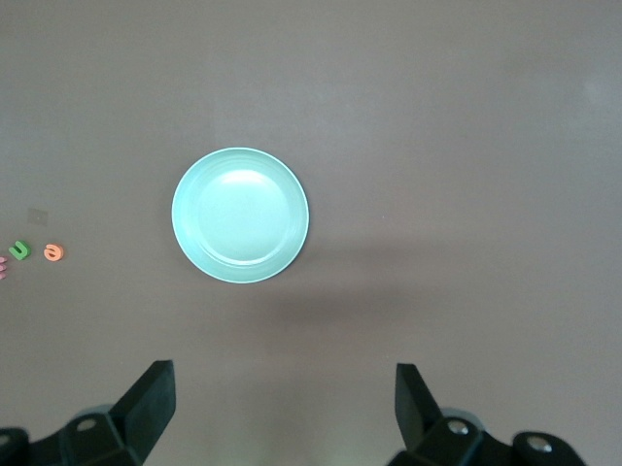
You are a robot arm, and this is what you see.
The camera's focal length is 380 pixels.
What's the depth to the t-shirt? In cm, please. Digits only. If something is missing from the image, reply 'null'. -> null
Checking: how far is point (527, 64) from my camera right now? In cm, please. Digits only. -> 53.7
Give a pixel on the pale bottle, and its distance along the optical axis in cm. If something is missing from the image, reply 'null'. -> null
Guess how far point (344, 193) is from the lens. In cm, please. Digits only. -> 56.6
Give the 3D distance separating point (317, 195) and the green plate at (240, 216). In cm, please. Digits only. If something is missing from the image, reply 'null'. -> 12.0
